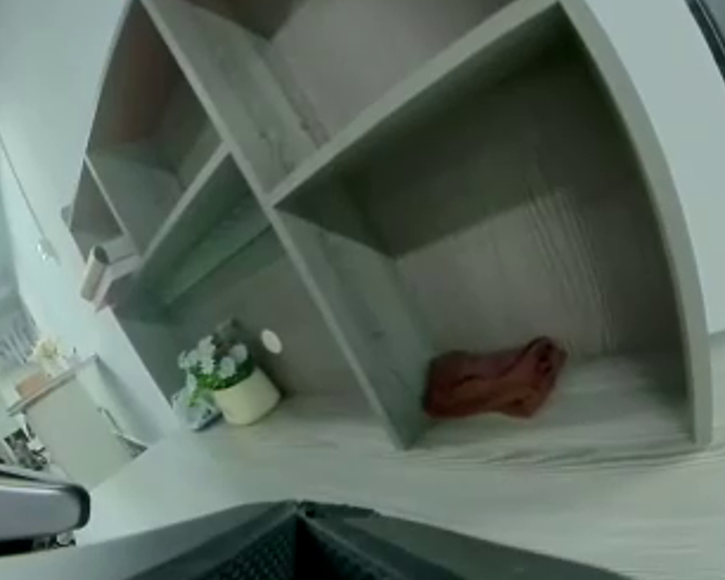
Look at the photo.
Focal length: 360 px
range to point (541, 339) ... 0.33 m
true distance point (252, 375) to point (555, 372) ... 0.50 m
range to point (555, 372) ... 0.32 m
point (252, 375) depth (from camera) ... 0.62 m
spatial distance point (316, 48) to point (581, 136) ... 0.28 m
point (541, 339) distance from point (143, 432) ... 2.23 m
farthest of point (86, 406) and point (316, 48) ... point (86, 406)
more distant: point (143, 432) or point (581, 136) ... point (143, 432)
